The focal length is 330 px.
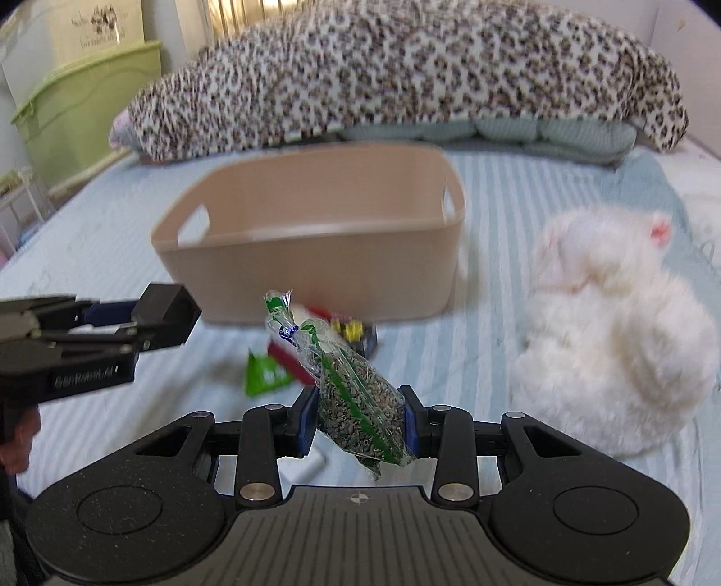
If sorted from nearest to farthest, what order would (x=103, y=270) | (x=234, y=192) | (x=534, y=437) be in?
1. (x=534, y=437)
2. (x=234, y=192)
3. (x=103, y=270)

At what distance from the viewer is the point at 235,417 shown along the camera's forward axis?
25.9 cm

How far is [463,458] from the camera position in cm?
6.9

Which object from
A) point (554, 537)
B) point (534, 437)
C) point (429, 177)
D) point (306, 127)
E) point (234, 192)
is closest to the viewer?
point (554, 537)

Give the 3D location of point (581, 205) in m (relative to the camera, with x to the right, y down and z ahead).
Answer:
(0.360, -0.178, 0.435)

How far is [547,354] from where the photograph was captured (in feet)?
0.650

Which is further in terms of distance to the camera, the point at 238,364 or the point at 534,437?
the point at 238,364

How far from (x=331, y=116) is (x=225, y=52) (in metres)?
0.394

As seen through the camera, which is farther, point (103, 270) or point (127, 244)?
point (127, 244)

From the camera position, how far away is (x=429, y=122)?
23.73 inches

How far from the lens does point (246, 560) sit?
0.039m

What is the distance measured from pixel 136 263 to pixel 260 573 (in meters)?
0.537

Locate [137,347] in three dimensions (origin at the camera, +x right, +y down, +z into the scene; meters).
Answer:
(-0.114, 0.016, 0.146)

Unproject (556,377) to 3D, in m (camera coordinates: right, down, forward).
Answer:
(0.126, 0.039, 0.185)

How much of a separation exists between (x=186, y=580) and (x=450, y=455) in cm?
6.0

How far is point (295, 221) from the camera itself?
1.436 feet

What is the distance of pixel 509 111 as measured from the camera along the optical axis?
51.1cm

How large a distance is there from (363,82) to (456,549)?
703mm

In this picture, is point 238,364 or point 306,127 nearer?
point 238,364

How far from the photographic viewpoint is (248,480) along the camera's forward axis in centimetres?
6.1

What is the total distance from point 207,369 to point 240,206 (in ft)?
0.771

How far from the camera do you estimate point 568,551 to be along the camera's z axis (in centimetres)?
3.6

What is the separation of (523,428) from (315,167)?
38.9cm
